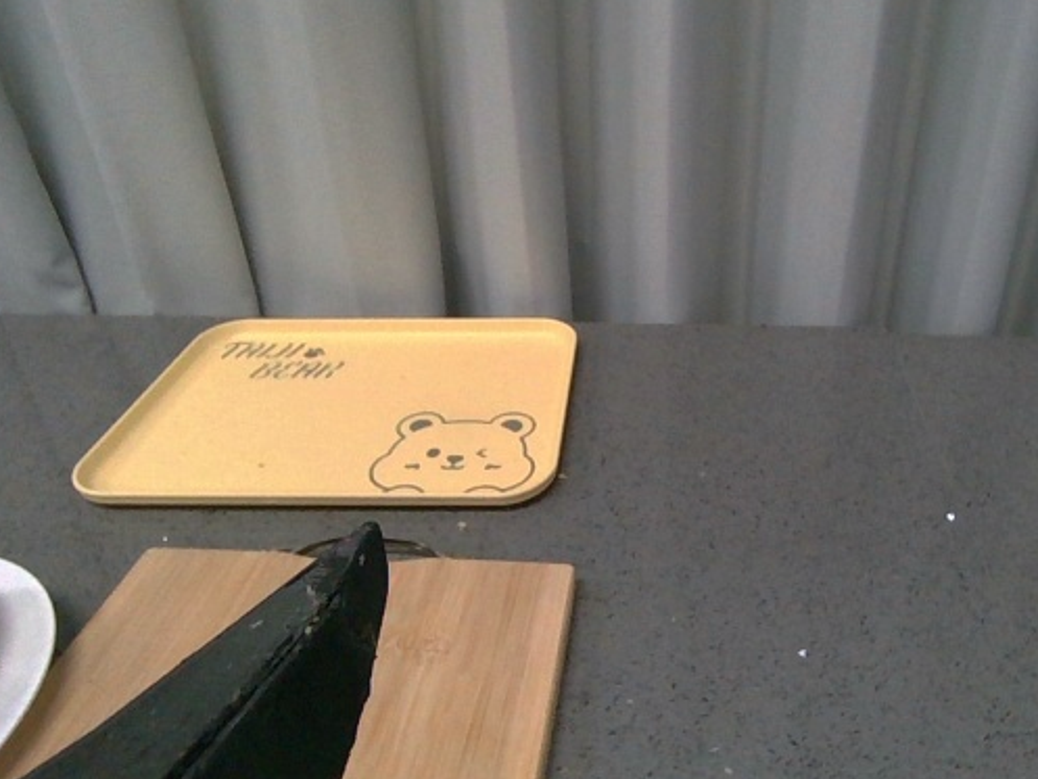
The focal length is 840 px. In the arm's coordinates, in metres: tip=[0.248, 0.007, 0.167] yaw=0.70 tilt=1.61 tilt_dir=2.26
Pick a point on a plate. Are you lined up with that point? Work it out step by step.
Plate: pixel (11, 608)
Where the gripper would land if it went straight down: below the picture
Gap right in the picture ≈ -0.323 m
Gap up in the picture ≈ 0.222 m
Picture right, in the arm's axes = (cos(yaw), sin(yaw)) = (cos(0.70), sin(0.70)) = (0.765, 0.644)
Picture up, in the arm's axes = (-sin(yaw), cos(yaw)) = (-0.644, 0.765)
Move = gap right · picture right + gap up · picture up = -0.323 · (0.765, 0.644) + 0.222 · (-0.644, 0.765) = (-0.390, -0.038) m
Target = tip + move = (0.248, 0.007) + (-0.390, -0.038) = (-0.142, -0.031) m
Distance to move = √((-0.390)² + (-0.038)²) = 0.392 m
Lined up (within 0.02 m)? 0.392 ≥ 0.02, so no
